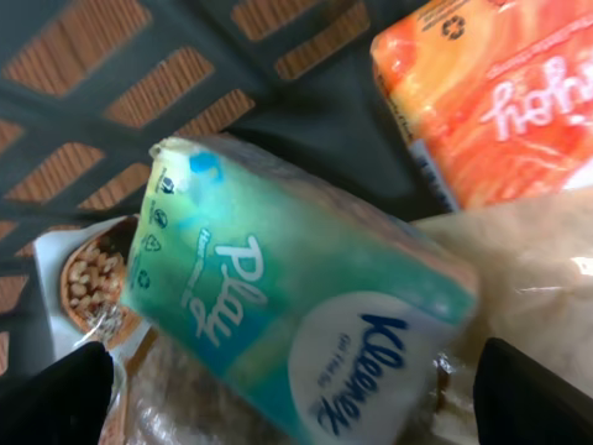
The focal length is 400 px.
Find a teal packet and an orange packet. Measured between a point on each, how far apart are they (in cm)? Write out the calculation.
Teal packet: pixel (309, 296), depth ≈ 7.4 cm
Orange packet: pixel (529, 80), depth ≈ 8.4 cm
Difference across the image ≈ 6.4 cm
Depth difference = 8.4 − 7.4 = 1.0 cm
Distance = √(difference across the image² + depth difference²) = √(6.4² + 1.0²) = 6.5 cm
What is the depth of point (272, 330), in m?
0.08
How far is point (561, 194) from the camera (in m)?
0.08
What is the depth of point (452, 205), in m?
0.09
